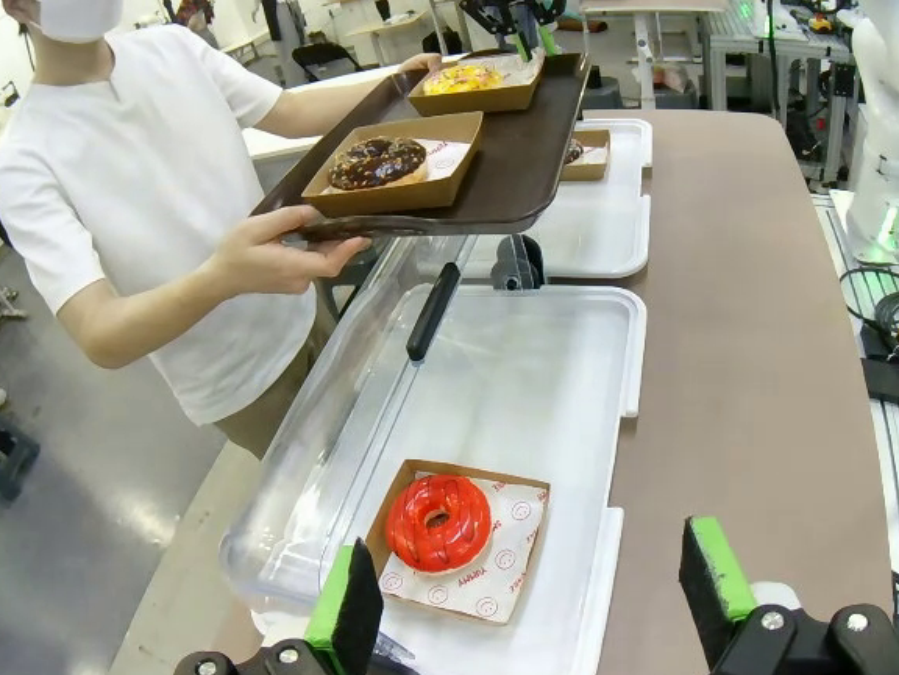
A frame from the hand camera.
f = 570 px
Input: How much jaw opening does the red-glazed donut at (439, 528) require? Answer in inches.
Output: 3.5 in
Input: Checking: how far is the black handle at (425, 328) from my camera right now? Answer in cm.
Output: 38.7 cm
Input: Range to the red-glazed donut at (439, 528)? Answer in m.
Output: 0.464 m
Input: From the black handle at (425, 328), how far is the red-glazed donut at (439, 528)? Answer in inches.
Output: 7.0 in
